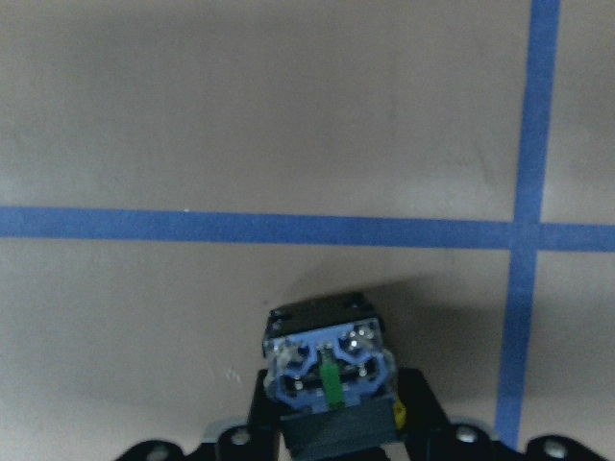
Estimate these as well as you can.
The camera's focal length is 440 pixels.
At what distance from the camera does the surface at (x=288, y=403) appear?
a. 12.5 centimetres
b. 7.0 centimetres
a

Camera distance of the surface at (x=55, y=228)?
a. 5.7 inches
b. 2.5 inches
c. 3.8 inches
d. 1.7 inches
a

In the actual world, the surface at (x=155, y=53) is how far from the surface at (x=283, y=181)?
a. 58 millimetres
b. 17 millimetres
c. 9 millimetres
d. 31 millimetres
a

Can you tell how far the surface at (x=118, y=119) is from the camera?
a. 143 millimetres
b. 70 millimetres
a

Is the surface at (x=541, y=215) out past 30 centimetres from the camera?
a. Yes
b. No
b

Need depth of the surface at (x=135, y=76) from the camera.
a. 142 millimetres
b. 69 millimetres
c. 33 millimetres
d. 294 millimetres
a

